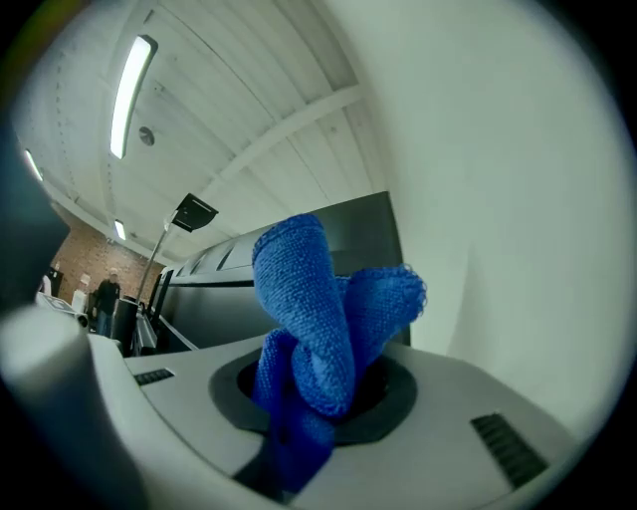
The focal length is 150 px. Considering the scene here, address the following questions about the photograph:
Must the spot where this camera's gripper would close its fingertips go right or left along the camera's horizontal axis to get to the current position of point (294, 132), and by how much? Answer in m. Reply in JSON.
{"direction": "left", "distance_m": 0.201}

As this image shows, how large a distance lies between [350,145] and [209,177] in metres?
1.625

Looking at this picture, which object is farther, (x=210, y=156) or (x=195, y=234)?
(x=195, y=234)

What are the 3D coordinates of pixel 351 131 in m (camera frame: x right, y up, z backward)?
(0.287, 1.035, -1.051)

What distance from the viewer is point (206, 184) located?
60.52 inches

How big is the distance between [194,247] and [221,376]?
431.8 cm

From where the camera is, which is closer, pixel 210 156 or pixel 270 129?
pixel 270 129

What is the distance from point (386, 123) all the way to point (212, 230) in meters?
2.998

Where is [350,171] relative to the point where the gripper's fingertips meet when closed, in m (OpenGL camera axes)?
(0.343, 0.895, -1.302)

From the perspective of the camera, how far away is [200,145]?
3.564ft

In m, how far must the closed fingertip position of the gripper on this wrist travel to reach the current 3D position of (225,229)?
2.874

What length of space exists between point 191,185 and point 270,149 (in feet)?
4.086

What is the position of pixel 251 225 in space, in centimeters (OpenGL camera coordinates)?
(-109.4, 46.1, -231.3)

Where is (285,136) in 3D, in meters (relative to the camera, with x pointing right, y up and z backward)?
(-0.277, 0.983, -1.059)

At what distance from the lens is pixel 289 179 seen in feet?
5.037

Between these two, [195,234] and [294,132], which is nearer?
[294,132]

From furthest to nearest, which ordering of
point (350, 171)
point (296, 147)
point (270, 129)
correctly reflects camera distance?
point (350, 171) → point (296, 147) → point (270, 129)

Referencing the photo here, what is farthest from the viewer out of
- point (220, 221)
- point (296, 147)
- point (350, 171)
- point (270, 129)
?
point (220, 221)

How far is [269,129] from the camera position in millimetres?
1034

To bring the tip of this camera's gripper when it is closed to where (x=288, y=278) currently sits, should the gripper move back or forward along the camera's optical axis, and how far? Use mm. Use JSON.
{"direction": "back", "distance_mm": 51}

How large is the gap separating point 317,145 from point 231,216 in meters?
1.668

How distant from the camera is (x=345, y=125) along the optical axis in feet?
3.291

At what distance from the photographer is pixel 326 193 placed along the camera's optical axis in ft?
5.554

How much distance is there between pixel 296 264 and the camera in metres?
0.056

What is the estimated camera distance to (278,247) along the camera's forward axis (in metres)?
0.059

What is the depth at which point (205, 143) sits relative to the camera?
107.8 cm

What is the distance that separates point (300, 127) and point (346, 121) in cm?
38.6
